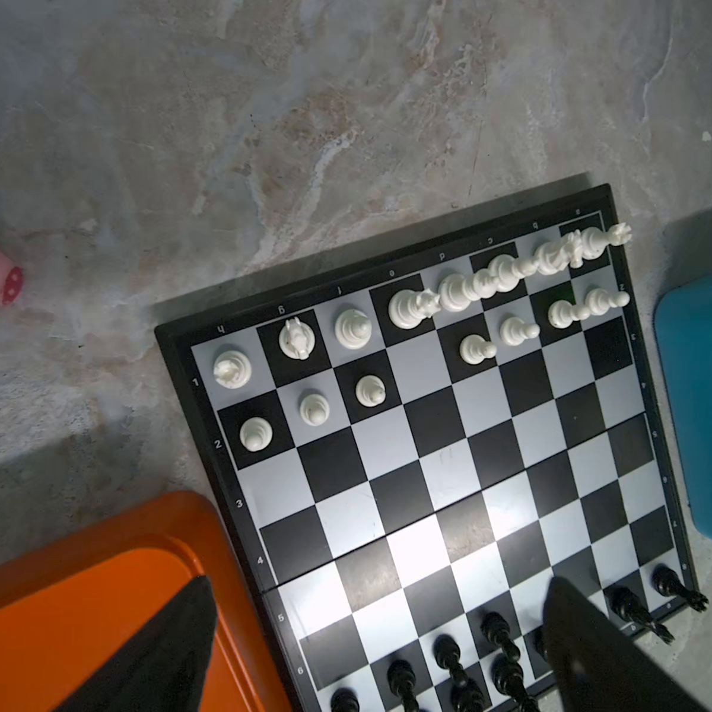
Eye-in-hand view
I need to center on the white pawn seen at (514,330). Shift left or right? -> Right
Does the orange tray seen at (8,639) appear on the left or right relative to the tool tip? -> Left
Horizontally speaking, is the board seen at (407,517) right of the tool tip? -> Yep
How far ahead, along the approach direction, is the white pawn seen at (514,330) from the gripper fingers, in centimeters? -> Approx. 15 cm
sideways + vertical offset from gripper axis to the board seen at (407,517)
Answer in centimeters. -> Right 2 cm, then down 9 cm
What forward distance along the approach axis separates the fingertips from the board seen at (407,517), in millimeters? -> Approx. 111 mm
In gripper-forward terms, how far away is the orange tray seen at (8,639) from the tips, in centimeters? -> Approx. 3 cm
